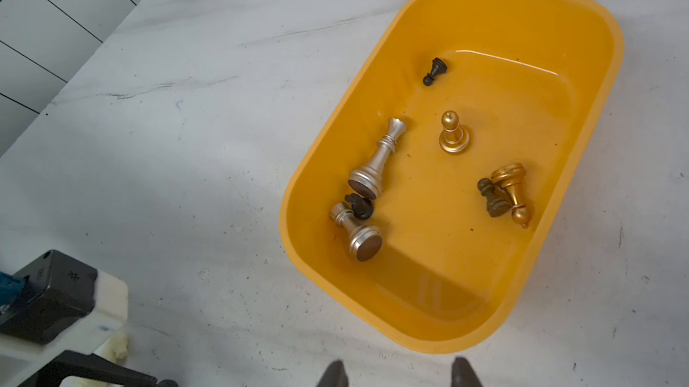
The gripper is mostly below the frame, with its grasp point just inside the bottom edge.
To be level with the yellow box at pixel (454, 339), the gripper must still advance 61 mm.
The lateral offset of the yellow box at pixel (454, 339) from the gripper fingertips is 29 mm to the right.
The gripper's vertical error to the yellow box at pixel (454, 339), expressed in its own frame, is 57 mm down.
